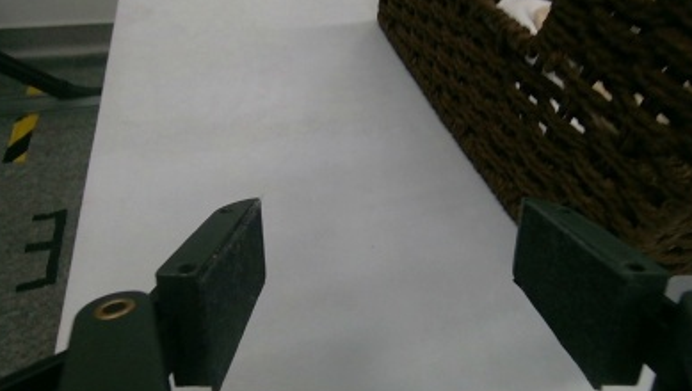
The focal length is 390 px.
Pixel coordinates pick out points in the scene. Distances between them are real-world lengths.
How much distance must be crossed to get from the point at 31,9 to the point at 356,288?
1.409 meters

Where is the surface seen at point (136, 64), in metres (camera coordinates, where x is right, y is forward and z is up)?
(-0.136, 0.251, 0.085)

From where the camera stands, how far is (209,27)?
288 millimetres

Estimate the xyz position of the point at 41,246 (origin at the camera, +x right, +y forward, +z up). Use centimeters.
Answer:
(-58.5, 74.3, -9.8)

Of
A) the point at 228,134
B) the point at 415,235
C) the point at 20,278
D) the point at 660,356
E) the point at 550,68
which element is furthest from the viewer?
the point at 20,278

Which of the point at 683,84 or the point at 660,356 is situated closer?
the point at 660,356

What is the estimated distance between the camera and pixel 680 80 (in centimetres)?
11.9

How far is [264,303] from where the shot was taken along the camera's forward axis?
15.6 centimetres

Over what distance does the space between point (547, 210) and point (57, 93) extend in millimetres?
1198

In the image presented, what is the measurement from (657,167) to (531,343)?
0.079 metres

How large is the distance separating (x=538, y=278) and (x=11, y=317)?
85.5cm

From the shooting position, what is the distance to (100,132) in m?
0.211

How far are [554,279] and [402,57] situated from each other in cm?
21.6

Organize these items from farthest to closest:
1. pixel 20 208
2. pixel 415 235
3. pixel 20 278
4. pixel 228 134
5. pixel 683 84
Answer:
pixel 20 208 > pixel 20 278 > pixel 228 134 > pixel 415 235 > pixel 683 84

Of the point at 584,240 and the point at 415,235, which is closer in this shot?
the point at 584,240

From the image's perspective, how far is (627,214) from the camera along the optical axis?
0.136 m

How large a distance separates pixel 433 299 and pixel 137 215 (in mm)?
138

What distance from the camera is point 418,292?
0.164 m

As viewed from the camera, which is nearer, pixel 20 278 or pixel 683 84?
pixel 683 84

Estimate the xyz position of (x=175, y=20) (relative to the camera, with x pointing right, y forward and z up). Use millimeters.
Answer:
(-128, 291, 131)

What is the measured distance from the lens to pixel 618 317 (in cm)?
6.6

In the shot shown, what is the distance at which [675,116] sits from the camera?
12.1cm

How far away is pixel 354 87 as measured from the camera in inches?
9.93
